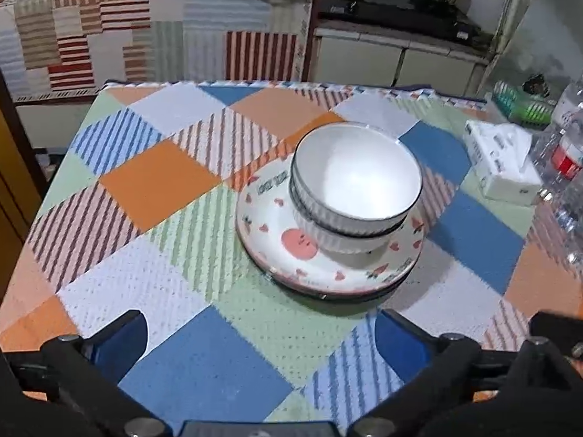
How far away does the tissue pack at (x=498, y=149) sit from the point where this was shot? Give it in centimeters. It's roughly 49.5 centimeters from the lens.
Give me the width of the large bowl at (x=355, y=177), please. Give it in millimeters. About 114 millimeters across.
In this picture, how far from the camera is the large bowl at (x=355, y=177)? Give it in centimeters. I'd estimate 36.5 centimeters.
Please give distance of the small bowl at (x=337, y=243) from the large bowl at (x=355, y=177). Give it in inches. Straight line: 2.7 inches.
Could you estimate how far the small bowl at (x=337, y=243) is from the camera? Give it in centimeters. Looks like 34.7 centimeters.
